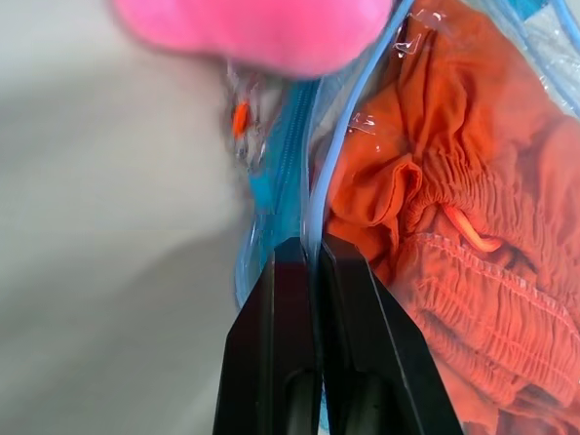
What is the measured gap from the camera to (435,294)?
0.112 meters

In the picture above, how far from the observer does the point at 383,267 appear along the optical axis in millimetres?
114

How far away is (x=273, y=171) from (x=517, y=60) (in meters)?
0.116

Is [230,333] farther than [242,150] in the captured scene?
No

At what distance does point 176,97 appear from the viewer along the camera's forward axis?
0.123 m

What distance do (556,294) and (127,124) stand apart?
15.4cm

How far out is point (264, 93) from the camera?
0.401 feet

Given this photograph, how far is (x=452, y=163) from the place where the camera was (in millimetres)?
126

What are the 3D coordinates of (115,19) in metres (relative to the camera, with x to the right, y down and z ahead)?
(-0.055, -0.062, 0.117)

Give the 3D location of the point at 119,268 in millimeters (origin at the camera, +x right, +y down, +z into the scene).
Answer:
(-47, 14, 104)

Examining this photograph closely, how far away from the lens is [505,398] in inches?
4.94

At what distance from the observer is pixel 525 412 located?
129mm

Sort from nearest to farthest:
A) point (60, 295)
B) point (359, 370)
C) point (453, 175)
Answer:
point (359, 370)
point (60, 295)
point (453, 175)

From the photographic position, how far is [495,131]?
0.137 metres

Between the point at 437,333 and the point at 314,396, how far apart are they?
0.064 metres

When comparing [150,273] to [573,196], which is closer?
[150,273]

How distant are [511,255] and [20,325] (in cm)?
14.6

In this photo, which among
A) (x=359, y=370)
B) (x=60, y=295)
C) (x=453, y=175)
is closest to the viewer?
(x=359, y=370)

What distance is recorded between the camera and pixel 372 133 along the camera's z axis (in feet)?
0.399

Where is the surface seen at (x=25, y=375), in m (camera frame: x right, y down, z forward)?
(-0.063, 0.038, 0.089)

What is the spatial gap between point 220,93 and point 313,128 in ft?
0.120

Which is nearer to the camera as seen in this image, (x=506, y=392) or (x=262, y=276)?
(x=262, y=276)

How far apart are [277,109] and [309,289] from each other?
6.9 cm
